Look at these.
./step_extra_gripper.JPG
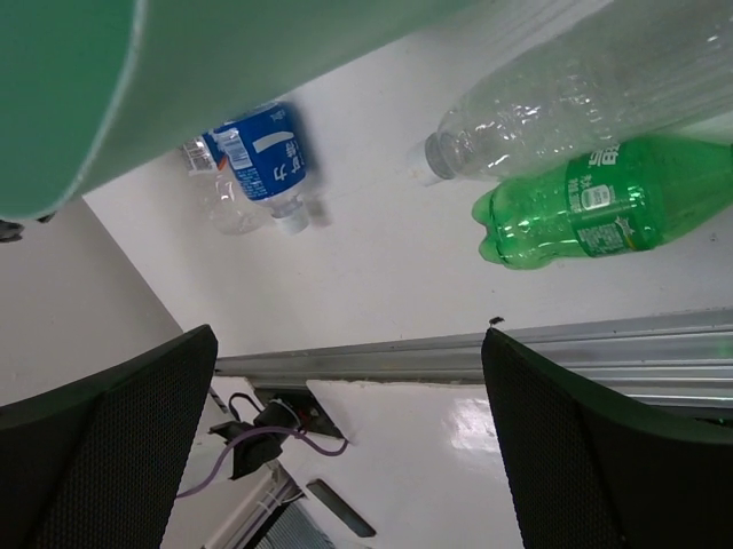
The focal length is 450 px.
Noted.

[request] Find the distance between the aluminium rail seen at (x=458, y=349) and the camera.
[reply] 45.0cm.
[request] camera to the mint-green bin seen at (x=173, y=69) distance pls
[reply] 7.2cm.
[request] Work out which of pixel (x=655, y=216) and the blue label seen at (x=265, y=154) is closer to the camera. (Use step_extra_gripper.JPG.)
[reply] Pixel (x=655, y=216).
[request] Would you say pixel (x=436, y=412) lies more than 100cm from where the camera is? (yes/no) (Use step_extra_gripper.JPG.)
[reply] No.
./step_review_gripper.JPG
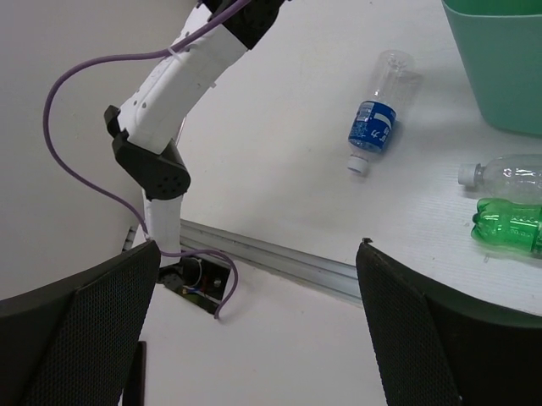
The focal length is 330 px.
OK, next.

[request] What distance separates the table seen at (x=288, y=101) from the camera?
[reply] 73.9cm.
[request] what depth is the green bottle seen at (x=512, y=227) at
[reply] 40.0cm.
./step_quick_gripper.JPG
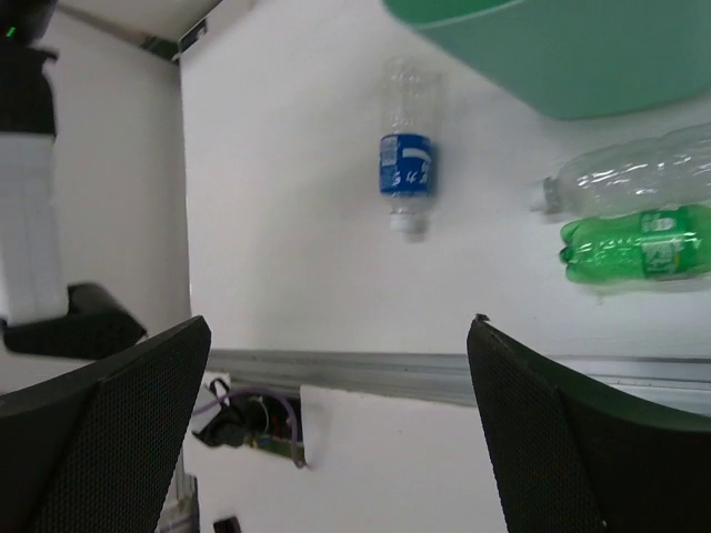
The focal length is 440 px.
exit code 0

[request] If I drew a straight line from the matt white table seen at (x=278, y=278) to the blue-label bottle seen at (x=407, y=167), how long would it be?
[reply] 33.5cm.
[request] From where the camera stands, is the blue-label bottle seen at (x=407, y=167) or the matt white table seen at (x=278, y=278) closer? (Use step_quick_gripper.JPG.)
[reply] The blue-label bottle.
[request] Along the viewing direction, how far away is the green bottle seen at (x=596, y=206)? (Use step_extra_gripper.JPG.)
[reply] 23.0cm.
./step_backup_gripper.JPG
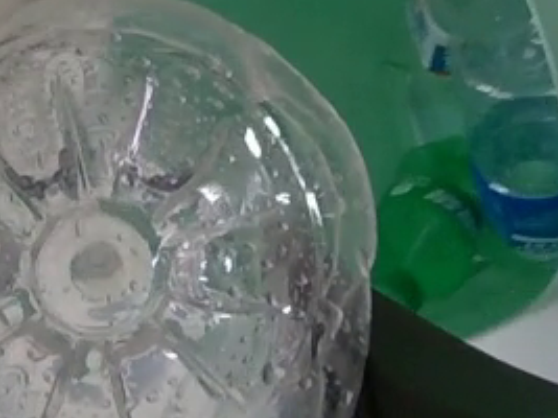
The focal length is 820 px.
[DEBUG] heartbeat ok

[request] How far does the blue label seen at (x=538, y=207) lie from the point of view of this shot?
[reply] 45.2cm.
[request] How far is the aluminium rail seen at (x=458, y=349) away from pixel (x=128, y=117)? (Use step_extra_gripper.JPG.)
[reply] 40.7cm.
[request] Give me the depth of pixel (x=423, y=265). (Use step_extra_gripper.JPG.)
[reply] 41.3cm.
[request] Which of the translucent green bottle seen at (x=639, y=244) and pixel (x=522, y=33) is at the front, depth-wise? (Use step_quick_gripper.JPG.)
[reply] Pixel (x=522, y=33).
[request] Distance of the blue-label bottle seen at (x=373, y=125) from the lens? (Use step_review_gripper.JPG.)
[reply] 54.0cm.
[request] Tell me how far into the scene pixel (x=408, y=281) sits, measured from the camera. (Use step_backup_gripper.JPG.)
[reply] 51.5cm.
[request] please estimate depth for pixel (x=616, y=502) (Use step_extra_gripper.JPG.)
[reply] 6.8cm.
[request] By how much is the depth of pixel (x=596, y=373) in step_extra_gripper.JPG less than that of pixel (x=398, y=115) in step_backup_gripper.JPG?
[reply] 19.8cm.
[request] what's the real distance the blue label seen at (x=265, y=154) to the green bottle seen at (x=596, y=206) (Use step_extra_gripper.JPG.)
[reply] 26.3cm.
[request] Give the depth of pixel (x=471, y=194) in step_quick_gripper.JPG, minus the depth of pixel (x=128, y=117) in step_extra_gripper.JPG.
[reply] 44.0cm.
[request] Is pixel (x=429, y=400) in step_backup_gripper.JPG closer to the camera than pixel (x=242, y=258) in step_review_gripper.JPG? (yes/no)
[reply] Yes.
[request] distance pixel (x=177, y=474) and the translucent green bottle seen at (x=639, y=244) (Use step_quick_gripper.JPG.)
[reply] 98.5cm.
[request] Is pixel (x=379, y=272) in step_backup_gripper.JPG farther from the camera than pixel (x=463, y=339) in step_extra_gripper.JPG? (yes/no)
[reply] Yes.
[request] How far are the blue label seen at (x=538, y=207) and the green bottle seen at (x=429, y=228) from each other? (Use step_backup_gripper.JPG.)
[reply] 7.6cm.
